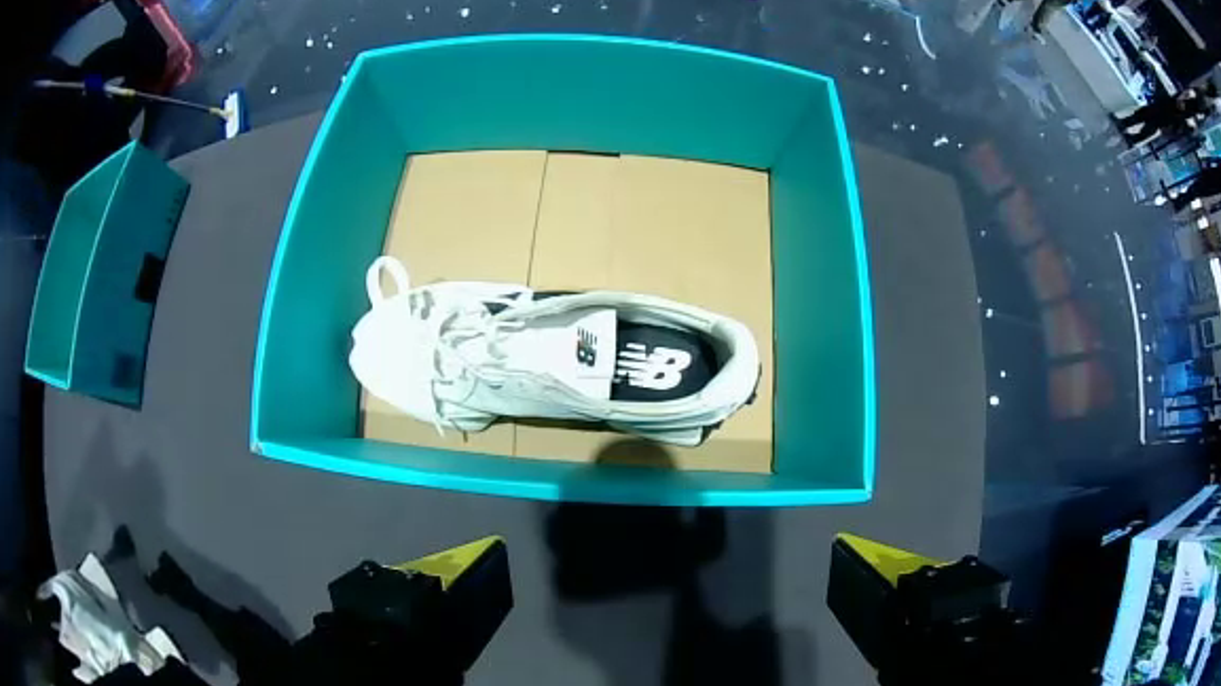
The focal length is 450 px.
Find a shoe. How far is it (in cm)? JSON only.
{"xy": [464, 356], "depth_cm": 24.5}
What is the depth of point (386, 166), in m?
0.304
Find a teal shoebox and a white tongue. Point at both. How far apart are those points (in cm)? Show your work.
Teal shoebox: pixel (521, 92), depth ~ 28.4 cm
White tongue: pixel (572, 346), depth ~ 25.4 cm
Gap across the image ~ 21.5 cm
Depth gap = 28.4 - 25.4 = 3.0 cm
Straight-line distance = sqrt(gap across the image**2 + depth gap**2) = sqrt(21.5**2 + 3.0**2) = 21.7 cm
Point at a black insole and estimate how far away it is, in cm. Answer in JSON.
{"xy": [663, 363], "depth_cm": 30.5}
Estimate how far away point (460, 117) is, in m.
0.303
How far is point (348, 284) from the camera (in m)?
0.281
